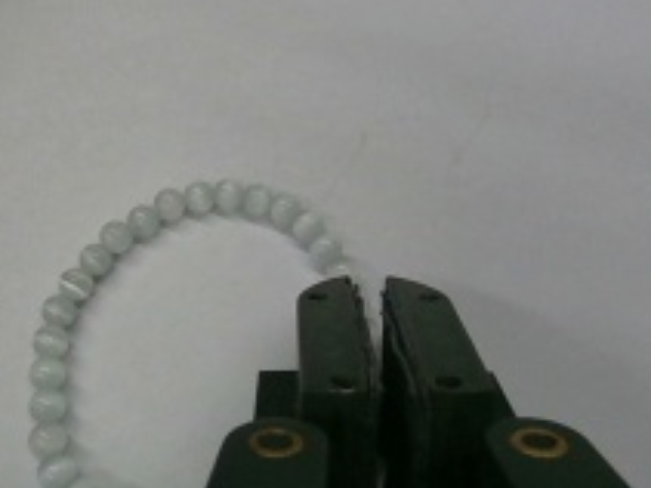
Does the surface at (x=451, y=387) appear closer to the camera than the surface at (x=492, y=81) in this picture? True or false? Answer: true
please estimate depth for the surface at (x=121, y=60) Answer: 5.8 inches
At what distance from the camera does the surface at (x=609, y=332) appear? Answer: 4.5 inches
How far is the surface at (x=236, y=41) from where the picture was taken? Answer: 5.8 inches
